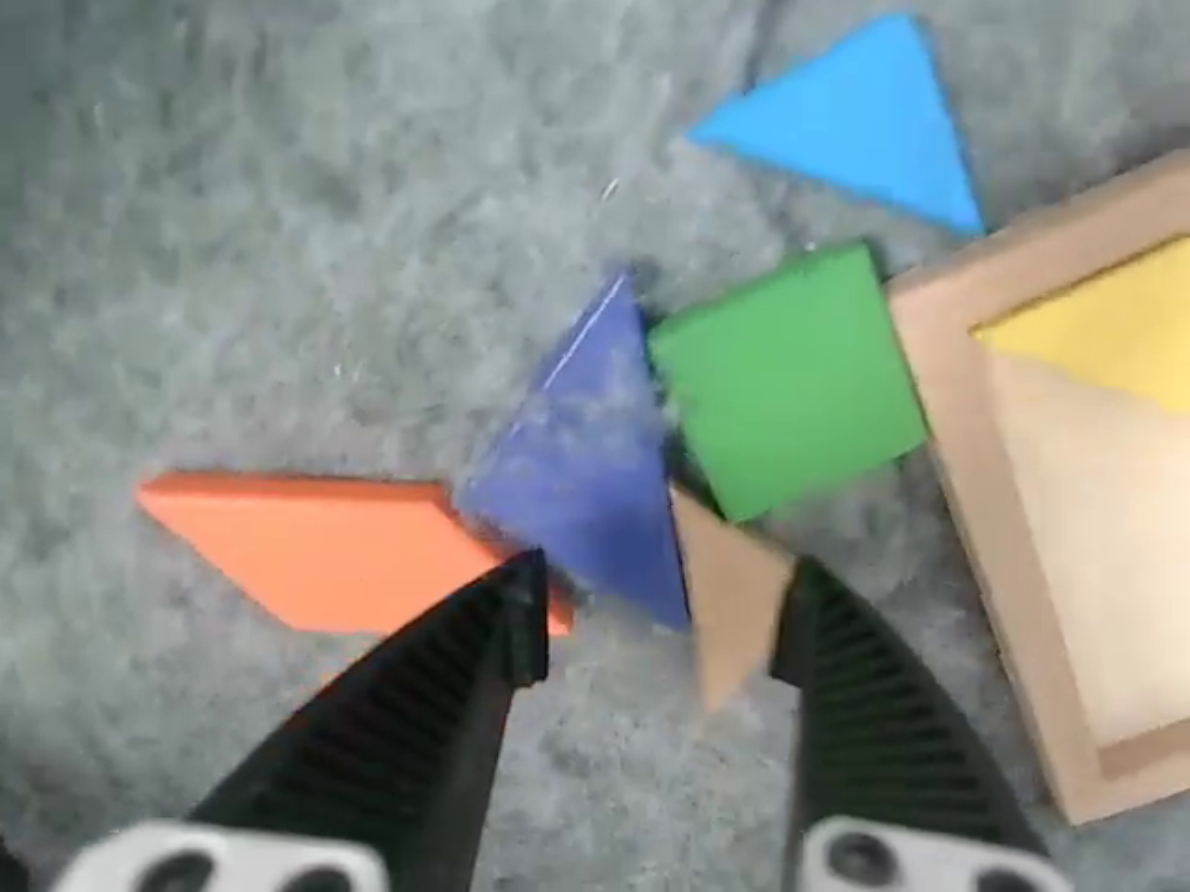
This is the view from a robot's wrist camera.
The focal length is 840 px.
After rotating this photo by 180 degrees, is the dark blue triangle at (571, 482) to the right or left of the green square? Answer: right
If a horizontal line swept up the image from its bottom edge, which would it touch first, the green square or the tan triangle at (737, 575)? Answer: the tan triangle
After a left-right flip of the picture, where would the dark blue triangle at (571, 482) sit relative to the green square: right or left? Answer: right
